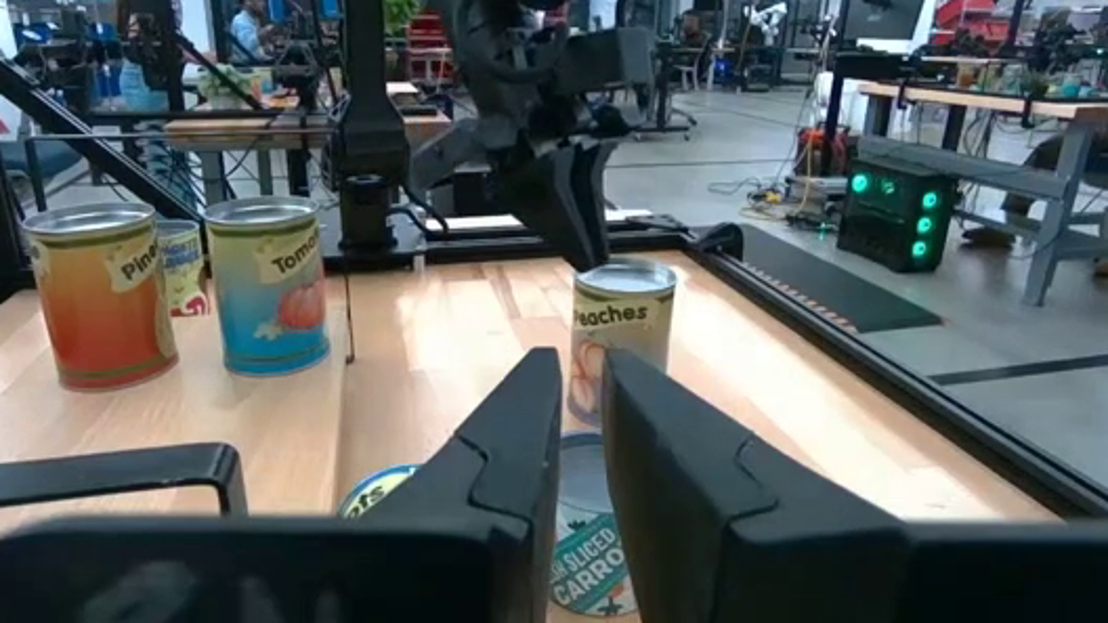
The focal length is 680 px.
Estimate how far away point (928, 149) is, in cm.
302.3
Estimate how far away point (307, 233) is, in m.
0.419
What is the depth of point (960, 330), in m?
2.497
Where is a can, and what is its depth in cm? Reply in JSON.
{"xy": [93, 240], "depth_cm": 37.9}
